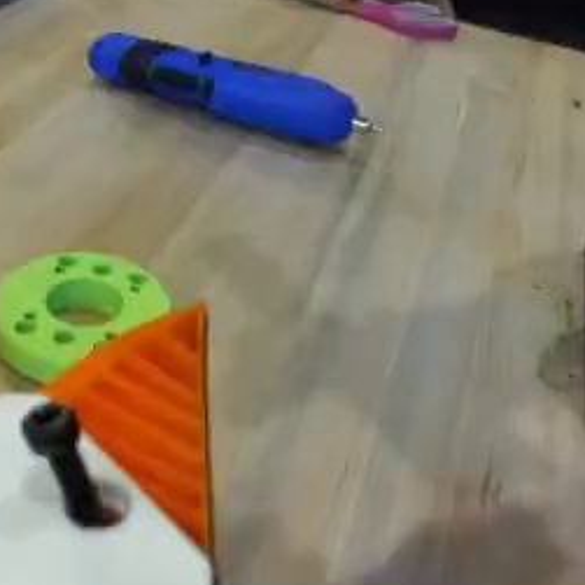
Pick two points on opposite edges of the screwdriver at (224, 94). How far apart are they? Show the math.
Actual size ≈ 4.1 cm
Edge pixels: (218, 117), (234, 61)
Size in the image = √((234 - 218)² + (117 - 61)²) = 58 px
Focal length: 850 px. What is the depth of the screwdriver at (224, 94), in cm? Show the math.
Distance from the camera = focal length · actual size / size in the image = 850 · 4.1 / 58 = 60.1 cm
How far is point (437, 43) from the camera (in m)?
0.83
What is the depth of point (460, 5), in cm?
158.9
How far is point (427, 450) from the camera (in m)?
0.39
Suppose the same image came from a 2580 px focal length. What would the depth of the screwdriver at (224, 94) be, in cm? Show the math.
Distance from the camera = focal length · actual size / size in the image = 2580 · 4.1 / 58 = 182.4 cm
